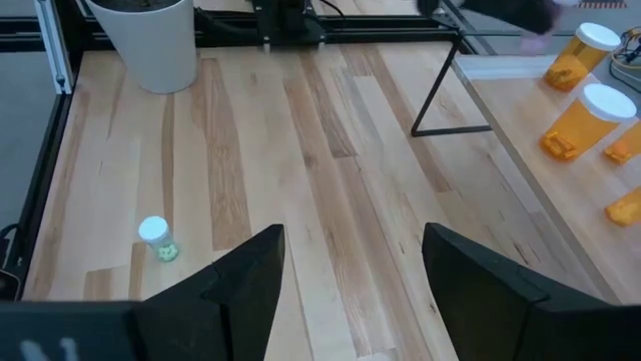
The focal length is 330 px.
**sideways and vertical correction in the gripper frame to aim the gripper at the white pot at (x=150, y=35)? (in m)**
left by 0.238 metres, up by 0.087 metres

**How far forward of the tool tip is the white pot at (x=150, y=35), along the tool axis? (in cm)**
36.4 centimetres

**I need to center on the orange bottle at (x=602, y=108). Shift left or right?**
right

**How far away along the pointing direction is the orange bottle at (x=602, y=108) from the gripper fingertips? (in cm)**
18.8 centimetres

